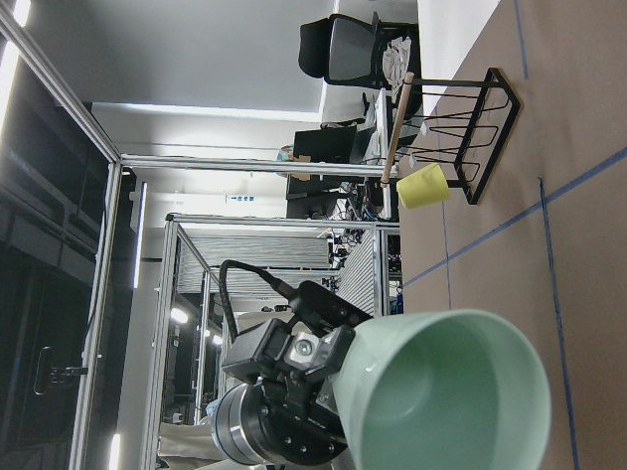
depth of point (577, 360)
In inches, please. Answer: 23.1in
Distance between point (577, 360) and point (414, 270) please
In inches, please. Answer: 28.6in
What distance separates point (454, 34) from the camera (inches)? Answer: 52.0in
